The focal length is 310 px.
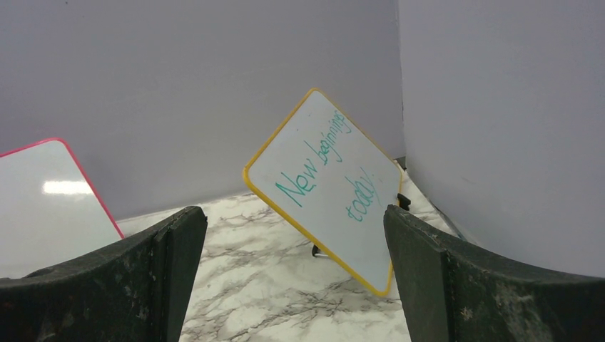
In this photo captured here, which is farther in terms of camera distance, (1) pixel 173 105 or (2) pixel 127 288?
(1) pixel 173 105

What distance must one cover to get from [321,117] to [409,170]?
357 mm

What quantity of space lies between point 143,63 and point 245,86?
0.219 meters

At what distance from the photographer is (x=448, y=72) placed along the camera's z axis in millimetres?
532

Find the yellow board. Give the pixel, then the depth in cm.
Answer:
(324, 192), 48.6 cm

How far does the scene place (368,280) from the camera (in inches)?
17.32

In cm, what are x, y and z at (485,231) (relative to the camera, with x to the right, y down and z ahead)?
(31.5, 10.2, 53.5)

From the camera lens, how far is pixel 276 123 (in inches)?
29.75

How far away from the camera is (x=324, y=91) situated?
731 mm

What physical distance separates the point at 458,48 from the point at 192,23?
1.668 feet

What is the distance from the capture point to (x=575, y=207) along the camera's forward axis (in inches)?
13.38

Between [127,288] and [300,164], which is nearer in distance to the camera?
[127,288]

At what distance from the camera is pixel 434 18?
53.5 centimetres

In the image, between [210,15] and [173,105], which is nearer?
[210,15]

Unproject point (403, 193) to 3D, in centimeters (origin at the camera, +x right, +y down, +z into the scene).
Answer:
(21.9, 4.5, 68.6)

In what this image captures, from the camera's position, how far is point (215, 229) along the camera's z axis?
705 mm

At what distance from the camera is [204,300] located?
53.6 centimetres

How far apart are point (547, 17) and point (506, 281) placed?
15.11 inches
